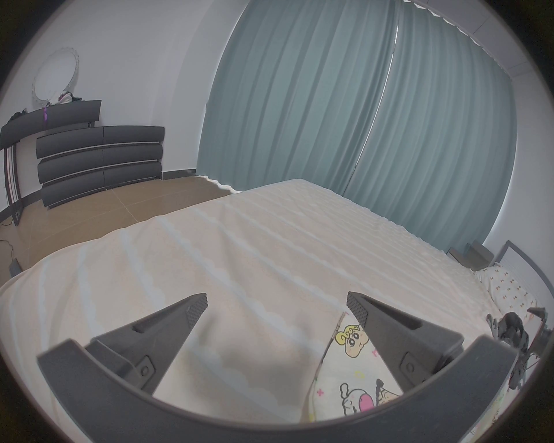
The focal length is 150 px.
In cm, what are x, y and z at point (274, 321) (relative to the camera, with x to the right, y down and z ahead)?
(-0.1, 11.0, 14.6)

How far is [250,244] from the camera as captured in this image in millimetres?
252

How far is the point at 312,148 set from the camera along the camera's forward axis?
114.4 cm

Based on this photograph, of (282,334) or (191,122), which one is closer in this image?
(282,334)

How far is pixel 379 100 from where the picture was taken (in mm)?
791

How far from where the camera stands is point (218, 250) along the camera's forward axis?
0.22 meters

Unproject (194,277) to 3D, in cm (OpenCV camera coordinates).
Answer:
(-10.0, 6.9, 16.4)

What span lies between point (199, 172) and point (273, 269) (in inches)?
74.50

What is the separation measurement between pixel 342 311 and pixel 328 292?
3.4 cm

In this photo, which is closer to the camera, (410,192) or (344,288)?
(344,288)

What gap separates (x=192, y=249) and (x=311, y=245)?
0.738ft

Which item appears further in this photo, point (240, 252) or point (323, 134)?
point (323, 134)

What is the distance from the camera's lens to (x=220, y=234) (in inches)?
9.87

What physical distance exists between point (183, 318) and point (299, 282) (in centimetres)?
17.2

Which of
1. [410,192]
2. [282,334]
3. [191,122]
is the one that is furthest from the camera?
[191,122]

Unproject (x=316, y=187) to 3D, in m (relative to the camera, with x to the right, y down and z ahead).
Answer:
(0.262, -0.216, 0.928)

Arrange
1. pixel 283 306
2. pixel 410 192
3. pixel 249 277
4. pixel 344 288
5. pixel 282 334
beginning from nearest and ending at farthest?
pixel 282 334 < pixel 283 306 < pixel 249 277 < pixel 344 288 < pixel 410 192

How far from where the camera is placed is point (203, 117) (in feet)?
4.56

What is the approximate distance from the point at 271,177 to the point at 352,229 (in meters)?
1.07

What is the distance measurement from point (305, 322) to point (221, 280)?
0.376 feet

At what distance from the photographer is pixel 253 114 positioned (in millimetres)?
1240

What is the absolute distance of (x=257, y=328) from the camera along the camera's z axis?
0.13 metres

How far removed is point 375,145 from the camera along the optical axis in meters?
0.94
